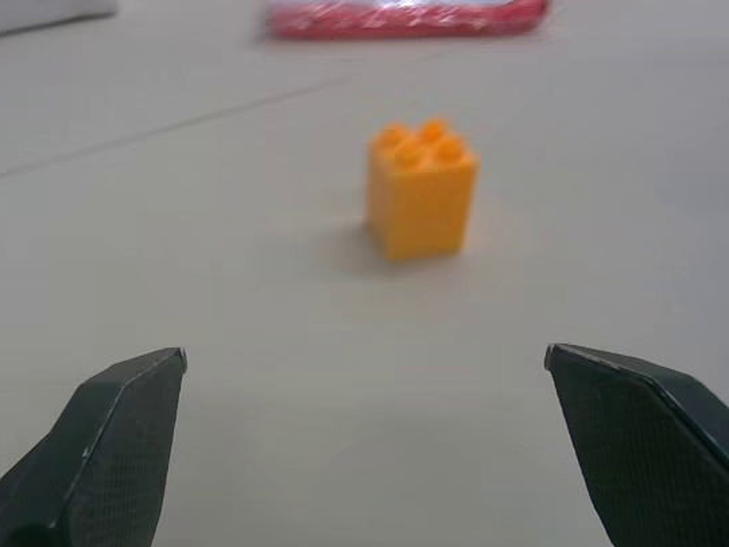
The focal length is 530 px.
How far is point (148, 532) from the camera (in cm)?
7.8
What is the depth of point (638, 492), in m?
0.073
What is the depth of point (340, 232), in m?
0.201
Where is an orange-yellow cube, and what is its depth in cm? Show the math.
Position in the image: (419, 187)
Opposite edges: (423, 124), (423, 258)
Size in pixels = 258 − 124 = 134 px
True size ≈ 4.6 cm
Depth = focal length × true size / size in pixels = 530 × 4.6 / 134 = 18.2 cm
